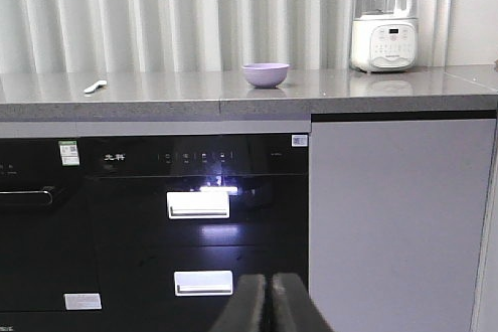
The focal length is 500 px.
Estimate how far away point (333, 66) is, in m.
1.837
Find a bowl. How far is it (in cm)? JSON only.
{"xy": [263, 75], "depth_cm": 132.9}
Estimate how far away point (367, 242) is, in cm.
134.5
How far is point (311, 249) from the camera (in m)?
1.355
